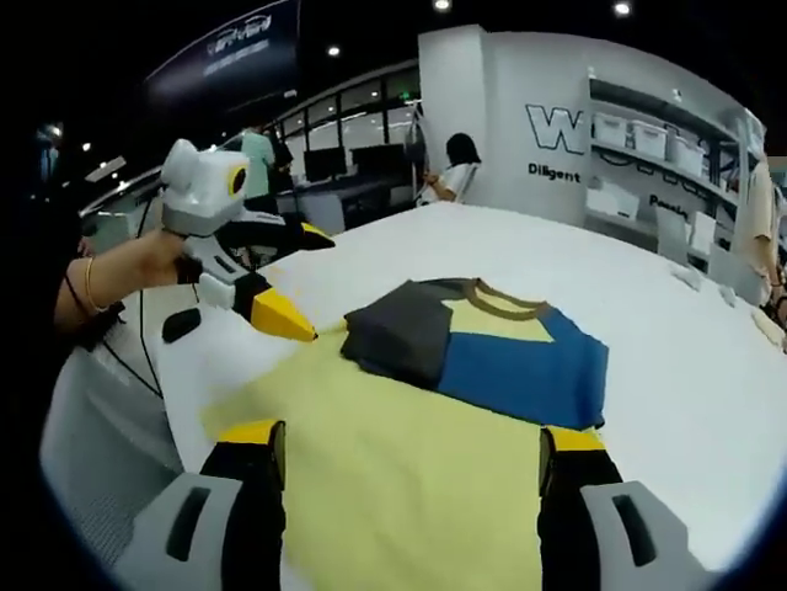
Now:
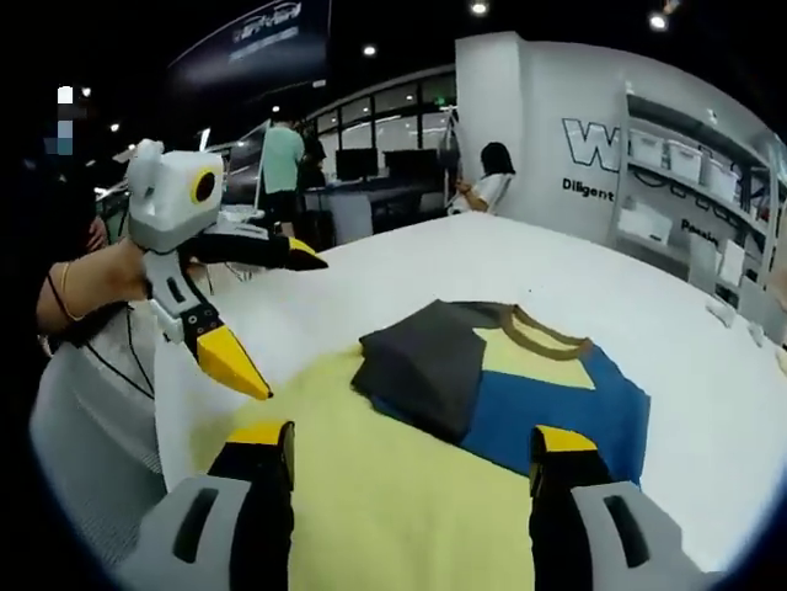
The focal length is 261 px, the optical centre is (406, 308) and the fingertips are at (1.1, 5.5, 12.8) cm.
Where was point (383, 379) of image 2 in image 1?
[366, 346]
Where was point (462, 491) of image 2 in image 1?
[442, 427]
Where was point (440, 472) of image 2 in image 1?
[421, 413]
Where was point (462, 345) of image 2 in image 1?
[433, 314]
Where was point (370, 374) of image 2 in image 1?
[355, 343]
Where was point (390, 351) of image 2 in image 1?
[371, 324]
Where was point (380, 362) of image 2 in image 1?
[363, 333]
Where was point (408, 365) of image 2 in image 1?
[387, 333]
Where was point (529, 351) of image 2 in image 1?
[491, 315]
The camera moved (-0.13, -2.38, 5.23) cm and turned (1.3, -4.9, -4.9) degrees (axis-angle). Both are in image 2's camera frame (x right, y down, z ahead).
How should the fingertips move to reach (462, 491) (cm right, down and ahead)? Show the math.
Match in image 1: (442, 427)
Lens distortion: too large to triangulate
Estimated depth ~ 16.1 cm
Right of the camera ~ 4.3 cm
Down from the camera ~ 14.0 cm
From the fingertips = (right, down, depth) - fingertips = (4.3, 14.0, 16.1) - (1.1, 5.5, 12.8) = (3.2, 8.5, 3.3) cm
Would closing now pinch that exact spot? no
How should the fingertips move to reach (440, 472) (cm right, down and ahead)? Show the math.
Match in image 1: (421, 413)
Lens distortion: too large to triangulate
Estimated depth ~ 17.8 cm
Right of the camera ~ 2.7 cm
Down from the camera ~ 13.1 cm
From the fingertips = (right, down, depth) - fingertips = (2.7, 13.1, 17.8) - (1.1, 5.5, 12.8) = (1.6, 7.6, 5.0) cm
Would closing now pinch that exact spot? no
